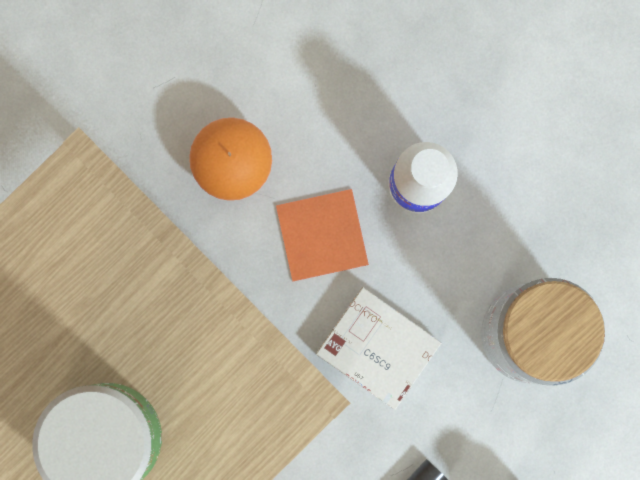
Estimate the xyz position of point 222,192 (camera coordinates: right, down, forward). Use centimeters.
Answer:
(-8.1, -4.0, 151.5)

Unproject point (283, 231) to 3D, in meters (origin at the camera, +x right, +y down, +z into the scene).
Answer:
(-0.031, -0.007, 1.558)

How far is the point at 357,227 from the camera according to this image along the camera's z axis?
1560 millimetres

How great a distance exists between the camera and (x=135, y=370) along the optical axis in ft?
4.084

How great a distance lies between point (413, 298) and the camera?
1.561 meters

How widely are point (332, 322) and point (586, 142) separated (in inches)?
10.58

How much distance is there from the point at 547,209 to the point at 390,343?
0.594 ft

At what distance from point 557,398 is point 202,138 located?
1.231 ft

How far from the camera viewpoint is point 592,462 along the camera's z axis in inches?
61.23

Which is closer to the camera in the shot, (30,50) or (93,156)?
(93,156)

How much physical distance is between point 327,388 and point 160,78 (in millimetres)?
427

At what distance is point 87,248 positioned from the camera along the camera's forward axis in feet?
4.099

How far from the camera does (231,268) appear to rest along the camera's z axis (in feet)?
5.117

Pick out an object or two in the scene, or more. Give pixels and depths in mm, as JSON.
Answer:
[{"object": "box", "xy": [378, 348], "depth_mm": 1532}, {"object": "bottle", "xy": [422, 177], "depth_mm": 1433}]

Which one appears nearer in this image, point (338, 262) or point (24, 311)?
point (24, 311)

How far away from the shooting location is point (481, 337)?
155.3 cm

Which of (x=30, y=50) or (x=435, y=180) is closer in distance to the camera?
(x=435, y=180)

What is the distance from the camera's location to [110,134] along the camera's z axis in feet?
5.135
